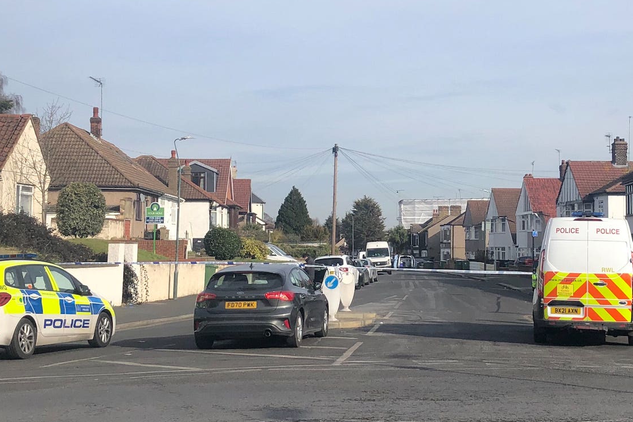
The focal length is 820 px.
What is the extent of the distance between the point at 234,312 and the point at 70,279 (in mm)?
3065

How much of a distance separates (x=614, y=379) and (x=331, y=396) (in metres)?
3.92

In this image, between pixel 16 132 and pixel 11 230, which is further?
pixel 16 132

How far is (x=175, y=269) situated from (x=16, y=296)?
54.1 feet

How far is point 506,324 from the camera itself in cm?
1974

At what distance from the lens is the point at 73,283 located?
46.6 ft

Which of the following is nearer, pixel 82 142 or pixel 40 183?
pixel 40 183

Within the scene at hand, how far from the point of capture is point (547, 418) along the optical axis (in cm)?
776

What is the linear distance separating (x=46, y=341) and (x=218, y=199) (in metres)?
51.6

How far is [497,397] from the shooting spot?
29.2 feet

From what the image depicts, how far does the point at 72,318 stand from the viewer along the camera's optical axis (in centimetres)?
1369

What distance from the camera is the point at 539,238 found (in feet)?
233

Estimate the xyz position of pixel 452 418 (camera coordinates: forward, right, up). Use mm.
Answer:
(7748, 1291, -1963)

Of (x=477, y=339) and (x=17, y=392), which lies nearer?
(x=17, y=392)

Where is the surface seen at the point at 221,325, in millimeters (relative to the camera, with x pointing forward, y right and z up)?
(13466, -1575, -1890)

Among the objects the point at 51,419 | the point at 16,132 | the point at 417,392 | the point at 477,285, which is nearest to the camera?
the point at 51,419

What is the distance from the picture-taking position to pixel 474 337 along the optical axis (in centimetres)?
1595

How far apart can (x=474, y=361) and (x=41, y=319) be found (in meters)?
6.81

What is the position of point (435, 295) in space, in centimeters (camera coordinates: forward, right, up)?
(3331, 484, -346)

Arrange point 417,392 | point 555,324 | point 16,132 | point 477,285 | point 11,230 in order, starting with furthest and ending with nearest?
point 477,285 > point 16,132 > point 11,230 > point 555,324 > point 417,392

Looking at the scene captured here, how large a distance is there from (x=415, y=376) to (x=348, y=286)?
31.8 feet

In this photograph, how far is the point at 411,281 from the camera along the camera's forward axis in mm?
50293

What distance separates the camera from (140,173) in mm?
51428
